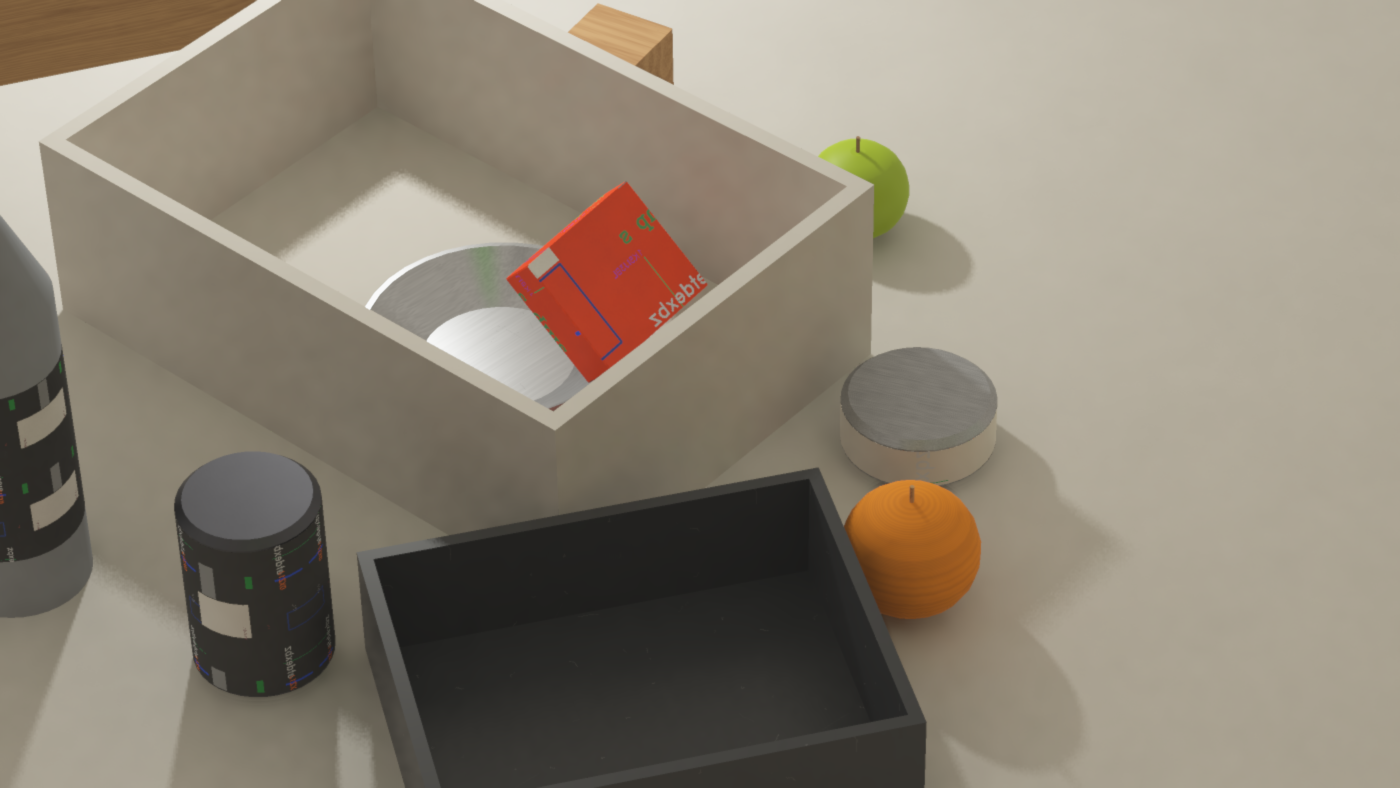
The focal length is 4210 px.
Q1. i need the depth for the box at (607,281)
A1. About 2.29 m

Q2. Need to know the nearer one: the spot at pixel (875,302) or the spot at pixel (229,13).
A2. The spot at pixel (875,302)

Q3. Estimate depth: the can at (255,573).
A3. About 2.10 m

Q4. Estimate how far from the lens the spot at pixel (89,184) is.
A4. About 2.31 m

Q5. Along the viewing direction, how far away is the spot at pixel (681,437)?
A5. About 2.23 m

